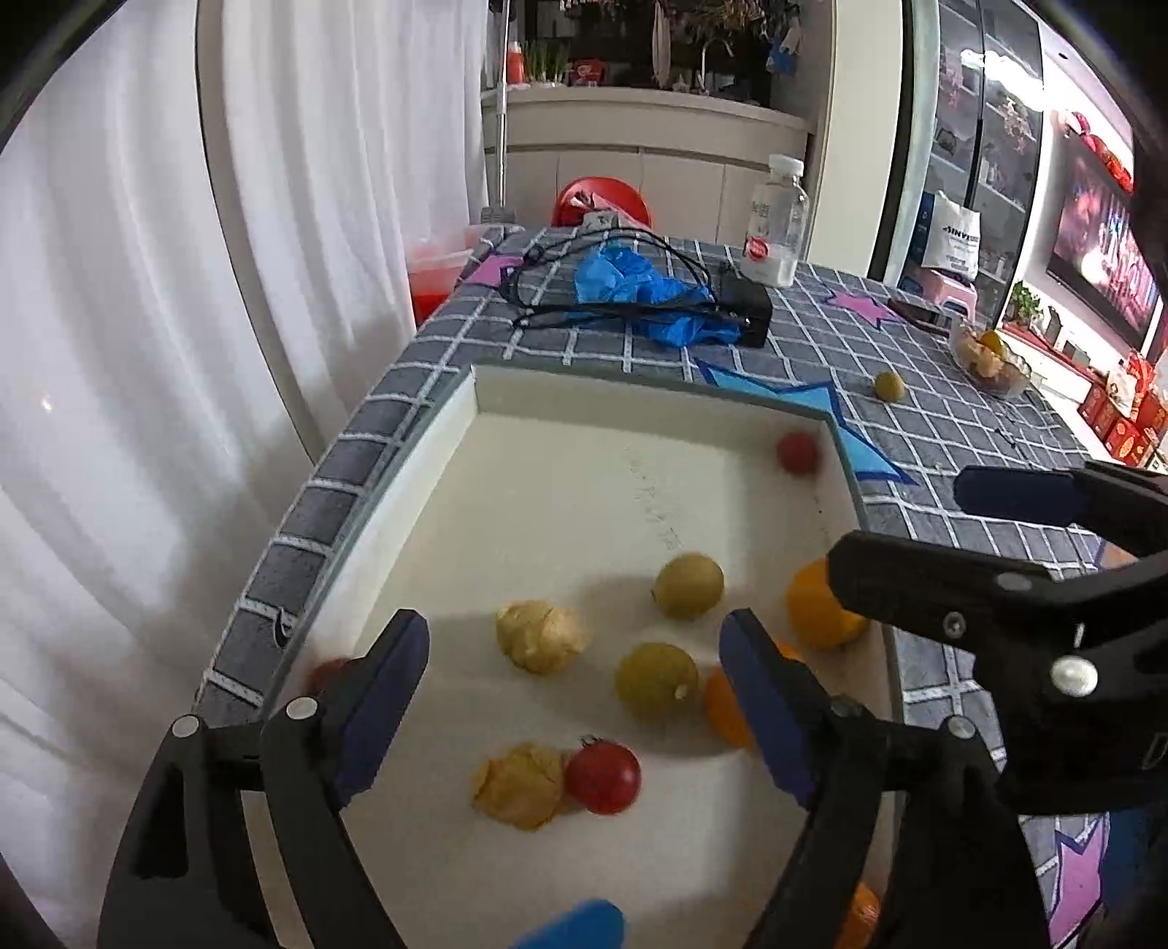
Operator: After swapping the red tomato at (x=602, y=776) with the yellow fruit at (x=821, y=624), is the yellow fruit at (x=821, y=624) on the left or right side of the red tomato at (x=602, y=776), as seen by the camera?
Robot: Left
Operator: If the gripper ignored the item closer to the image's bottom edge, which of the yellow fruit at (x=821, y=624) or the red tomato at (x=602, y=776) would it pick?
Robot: The yellow fruit
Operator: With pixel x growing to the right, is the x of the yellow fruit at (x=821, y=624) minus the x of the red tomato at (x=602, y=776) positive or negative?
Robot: Positive
